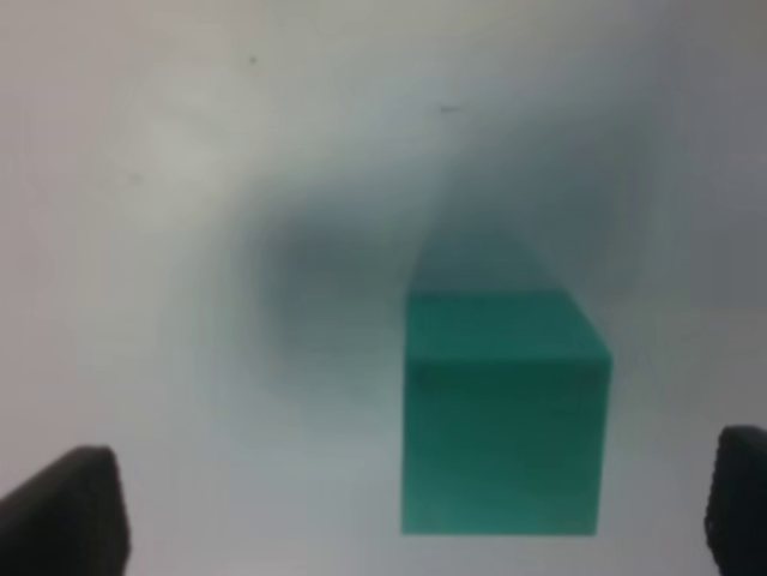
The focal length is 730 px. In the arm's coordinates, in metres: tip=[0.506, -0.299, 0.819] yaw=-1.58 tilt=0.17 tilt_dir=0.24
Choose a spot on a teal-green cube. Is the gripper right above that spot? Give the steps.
Teal-green cube: pixel (507, 371)
Going straight down, the gripper lands at: (398, 369)
Offset right in the image: about 0.020 m
Offset up in the image: about 0.012 m
Image right, in the arm's axes = (cos(yaw), sin(yaw)) = (cos(-1.58), sin(-1.58)) = (-0.009, -1.000)
Image up, in the arm's axes = (-sin(yaw), cos(yaw)) = (1.000, -0.009)
Move = offset right * image right + offset up * image up = 0.020 * (-0.009, -1.000) + 0.012 * (1.000, -0.009) = (0.012, -0.020) m
Target = tip + move = (0.506, -0.299) + (0.012, -0.020) = (0.518, -0.319) m
Length of the move = sqrt(0.012^2 + (-0.020)^2) = 0.023 m
Lined up (within 0.02 m)? 0.023 >= 0.02, so no
